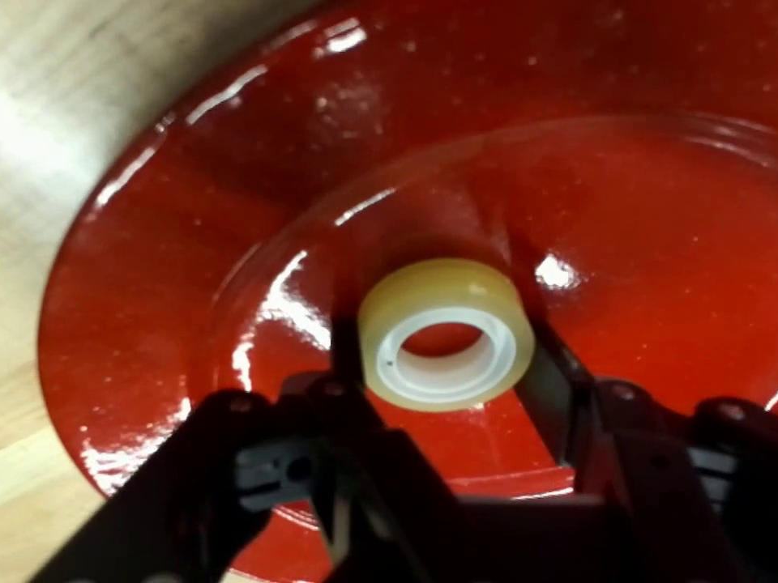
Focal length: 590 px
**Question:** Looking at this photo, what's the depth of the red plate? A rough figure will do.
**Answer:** around 149 millimeters

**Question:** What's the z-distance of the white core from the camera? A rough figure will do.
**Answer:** around 159 millimeters

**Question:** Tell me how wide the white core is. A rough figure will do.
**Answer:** around 36 millimeters

